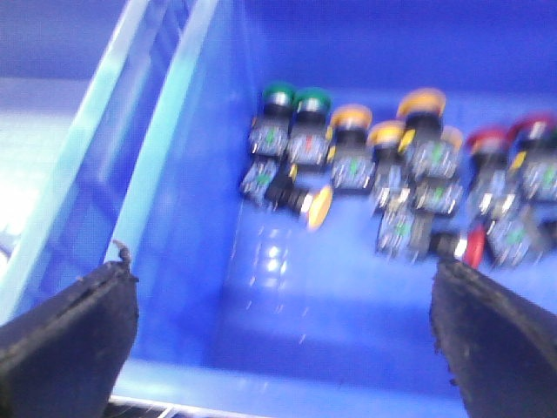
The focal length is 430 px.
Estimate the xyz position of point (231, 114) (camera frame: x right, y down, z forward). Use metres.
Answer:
(-0.038, -0.061, 0.345)

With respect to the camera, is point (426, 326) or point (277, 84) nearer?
point (426, 326)

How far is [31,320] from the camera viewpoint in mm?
70

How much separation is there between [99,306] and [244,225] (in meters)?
0.29

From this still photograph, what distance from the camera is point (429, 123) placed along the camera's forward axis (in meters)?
0.35

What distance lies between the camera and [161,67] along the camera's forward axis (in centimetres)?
32.3

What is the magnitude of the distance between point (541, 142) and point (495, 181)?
62 mm

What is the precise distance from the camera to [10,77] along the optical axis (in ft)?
1.62

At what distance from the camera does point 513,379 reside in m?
0.07

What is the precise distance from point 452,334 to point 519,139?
340 mm

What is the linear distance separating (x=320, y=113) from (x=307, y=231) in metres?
0.11

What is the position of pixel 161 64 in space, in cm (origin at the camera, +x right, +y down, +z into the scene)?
(-8.9, -9.4, 32.4)

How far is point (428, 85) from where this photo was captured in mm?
419

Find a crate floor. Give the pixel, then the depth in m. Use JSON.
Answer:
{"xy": [287, 286], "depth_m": 0.351}

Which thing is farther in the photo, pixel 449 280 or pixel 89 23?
pixel 89 23

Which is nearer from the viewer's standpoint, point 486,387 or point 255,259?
point 486,387

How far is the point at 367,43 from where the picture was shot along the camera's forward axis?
1.263 ft

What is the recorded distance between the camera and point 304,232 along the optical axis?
37.3 cm
